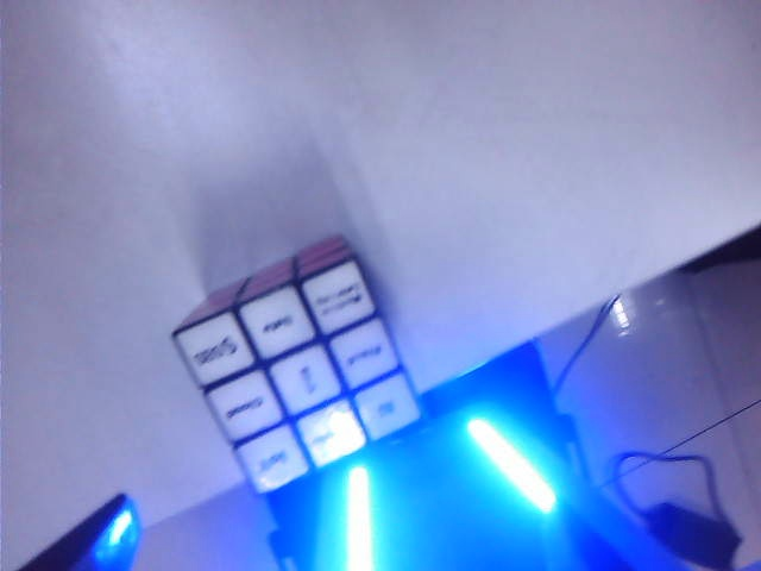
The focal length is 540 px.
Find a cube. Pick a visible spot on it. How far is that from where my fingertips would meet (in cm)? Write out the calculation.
Where the fingertips would meet: pixel (337, 503), depth ~ 9.5 cm
Cube: pixel (246, 407), depth ~ 16.3 cm
Forward = object depth - fingertip depth = 16.3 - 9.5 = 6.8 cm
Right of the fingertips ~ -3.4 cm
Down from the fingertips ~ -0.2 cm
Distance = sqrt(forward**2 + right**2 + down**2) = sqrt(6.8**2 + (-3.4)**2 + (-0.2)**2) = 7.6 cm
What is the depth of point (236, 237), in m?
0.210
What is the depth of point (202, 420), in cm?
22.2
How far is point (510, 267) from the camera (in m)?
0.230
